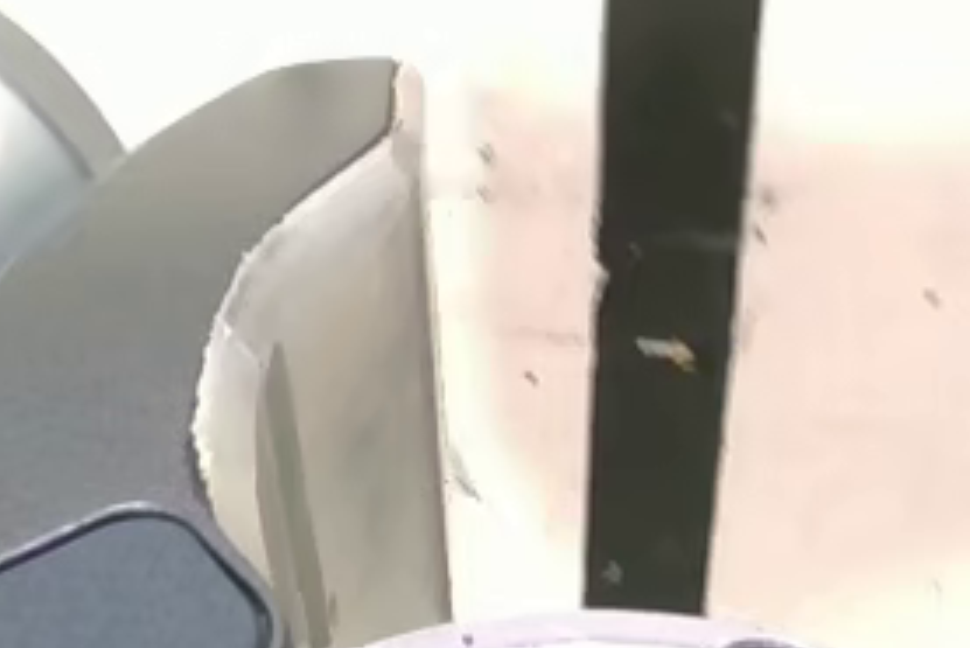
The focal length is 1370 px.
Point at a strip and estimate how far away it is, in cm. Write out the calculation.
Position in the image: (688, 201)
Edge pixels: (599, 188), (746, 199)
Apparent span = √((746 − 599)² + (199 − 188)²) = 147 px
True span ≈ 2.0 cm
Depth = focal length × true span / apparent span = 1370 × 2.0 / 147 = 18.6 cm
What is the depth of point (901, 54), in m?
0.171
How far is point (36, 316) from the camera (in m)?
0.088
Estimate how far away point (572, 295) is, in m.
0.198
